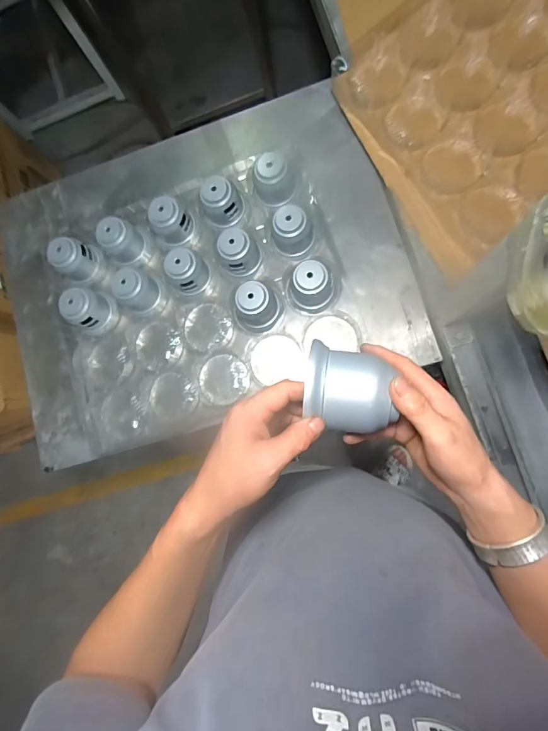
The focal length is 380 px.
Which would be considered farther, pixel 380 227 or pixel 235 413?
pixel 380 227

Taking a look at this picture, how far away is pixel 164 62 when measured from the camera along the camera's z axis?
75.91 inches

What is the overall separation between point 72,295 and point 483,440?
0.77m

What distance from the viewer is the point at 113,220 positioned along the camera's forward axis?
69.9cm

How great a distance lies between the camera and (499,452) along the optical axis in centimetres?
61.4

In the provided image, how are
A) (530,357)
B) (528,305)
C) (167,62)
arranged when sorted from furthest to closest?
(167,62)
(530,357)
(528,305)

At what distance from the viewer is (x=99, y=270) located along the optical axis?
0.79 m

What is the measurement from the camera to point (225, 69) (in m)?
1.47

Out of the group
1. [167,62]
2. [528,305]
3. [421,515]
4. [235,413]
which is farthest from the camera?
[167,62]

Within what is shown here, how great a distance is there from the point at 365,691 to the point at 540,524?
207 millimetres

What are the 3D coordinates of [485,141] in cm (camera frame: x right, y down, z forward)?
(37.0, -39.1, 65.9)

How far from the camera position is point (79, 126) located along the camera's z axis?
186.1cm

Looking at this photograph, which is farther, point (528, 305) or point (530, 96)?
point (530, 96)

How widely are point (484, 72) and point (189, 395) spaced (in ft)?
2.62

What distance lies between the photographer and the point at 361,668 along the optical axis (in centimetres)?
22.9

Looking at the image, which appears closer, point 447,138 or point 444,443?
point 444,443

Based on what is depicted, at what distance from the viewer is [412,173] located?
67.8 cm

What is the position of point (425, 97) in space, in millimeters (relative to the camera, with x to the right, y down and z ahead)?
(274, -483, 683)

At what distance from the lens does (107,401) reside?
30.24 inches

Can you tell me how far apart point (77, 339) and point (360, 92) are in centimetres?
74.1

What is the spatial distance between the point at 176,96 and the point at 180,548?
1832mm

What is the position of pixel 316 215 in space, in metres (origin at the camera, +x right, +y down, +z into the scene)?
(0.080, -0.282, 0.711)

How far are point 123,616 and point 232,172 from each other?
2.451 feet
